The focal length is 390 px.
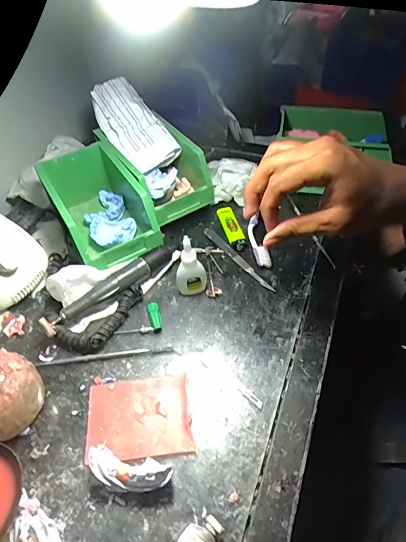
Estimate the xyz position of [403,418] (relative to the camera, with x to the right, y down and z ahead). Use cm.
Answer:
(25.9, 19.0, 50.5)

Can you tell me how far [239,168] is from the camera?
0.542 m

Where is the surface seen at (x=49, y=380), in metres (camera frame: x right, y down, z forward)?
(-0.160, 0.113, 0.407)

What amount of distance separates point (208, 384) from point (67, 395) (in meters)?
0.144

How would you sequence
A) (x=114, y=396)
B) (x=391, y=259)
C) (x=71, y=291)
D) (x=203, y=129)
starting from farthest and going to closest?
(x=203, y=129) > (x=391, y=259) > (x=71, y=291) > (x=114, y=396)

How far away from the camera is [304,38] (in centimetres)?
76.2

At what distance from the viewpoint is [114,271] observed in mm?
472

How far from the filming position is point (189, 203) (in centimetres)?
54.5

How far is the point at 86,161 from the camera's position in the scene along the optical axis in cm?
54.5

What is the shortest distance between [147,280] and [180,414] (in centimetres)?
17.4

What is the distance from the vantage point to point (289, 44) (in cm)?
81.7

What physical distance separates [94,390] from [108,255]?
160 millimetres

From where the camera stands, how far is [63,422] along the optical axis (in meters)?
0.377

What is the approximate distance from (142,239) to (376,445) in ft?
1.316

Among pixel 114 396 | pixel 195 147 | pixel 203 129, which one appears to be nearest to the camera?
pixel 114 396

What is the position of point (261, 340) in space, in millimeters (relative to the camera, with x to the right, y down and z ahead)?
(63, 75, 426)

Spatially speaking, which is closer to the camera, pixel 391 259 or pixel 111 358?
pixel 111 358

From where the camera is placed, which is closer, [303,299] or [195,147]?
[303,299]

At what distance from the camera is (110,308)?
458 mm

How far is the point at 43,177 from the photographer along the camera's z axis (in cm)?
49.4

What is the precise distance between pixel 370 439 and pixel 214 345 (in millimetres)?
264

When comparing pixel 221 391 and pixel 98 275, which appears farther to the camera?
pixel 98 275

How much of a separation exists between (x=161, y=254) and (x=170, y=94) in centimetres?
51.3
